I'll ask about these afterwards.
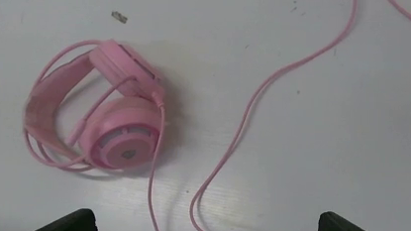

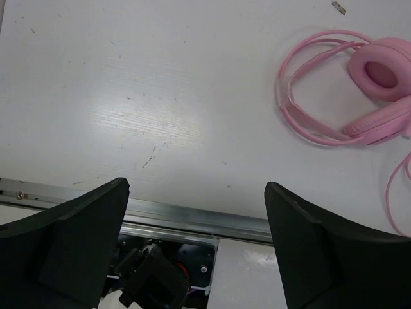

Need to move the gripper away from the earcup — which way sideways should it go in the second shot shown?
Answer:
Left.
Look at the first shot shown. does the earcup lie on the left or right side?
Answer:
Left.
